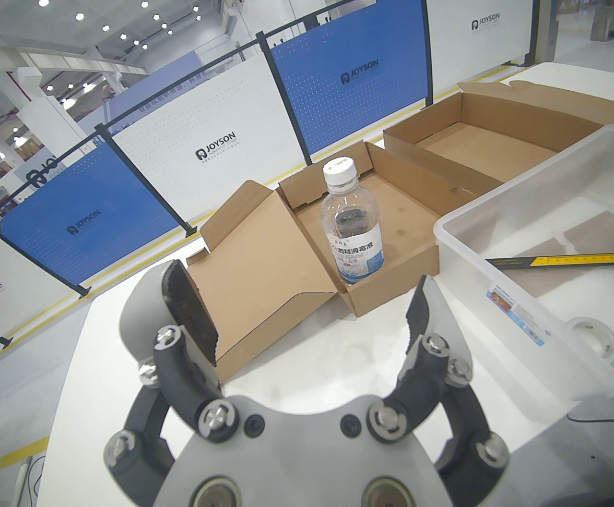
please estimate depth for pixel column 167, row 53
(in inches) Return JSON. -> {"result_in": 109.4}
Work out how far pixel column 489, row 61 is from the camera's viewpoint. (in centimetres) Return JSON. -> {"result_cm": 227.6}
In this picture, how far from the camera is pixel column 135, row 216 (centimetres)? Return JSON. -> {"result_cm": 227.4}
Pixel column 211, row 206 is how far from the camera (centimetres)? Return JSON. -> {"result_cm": 246.8}
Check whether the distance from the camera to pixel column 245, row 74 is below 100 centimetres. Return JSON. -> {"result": false}
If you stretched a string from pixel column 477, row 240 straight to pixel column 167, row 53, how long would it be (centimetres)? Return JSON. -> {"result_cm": 417.2}
